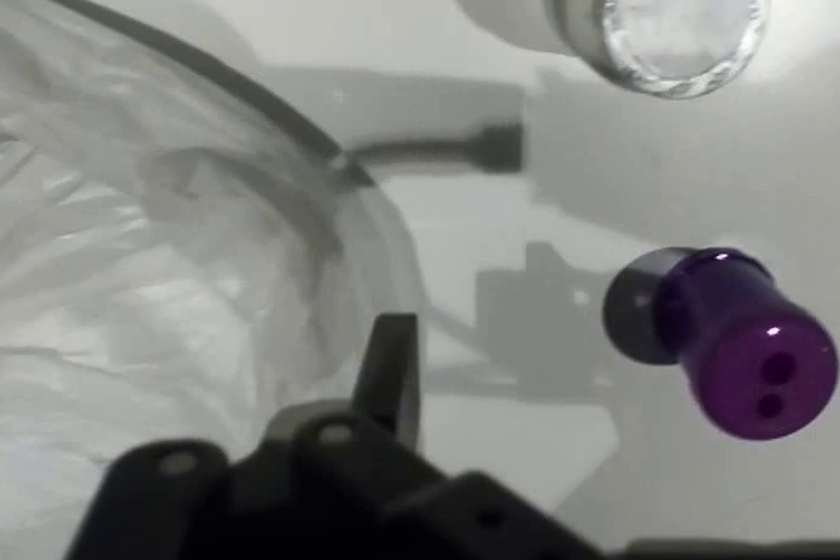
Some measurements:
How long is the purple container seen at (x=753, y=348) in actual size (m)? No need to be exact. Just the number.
0.07
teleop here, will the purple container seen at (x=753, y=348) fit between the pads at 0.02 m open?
Nope.
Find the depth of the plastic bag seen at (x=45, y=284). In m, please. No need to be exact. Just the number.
0.30
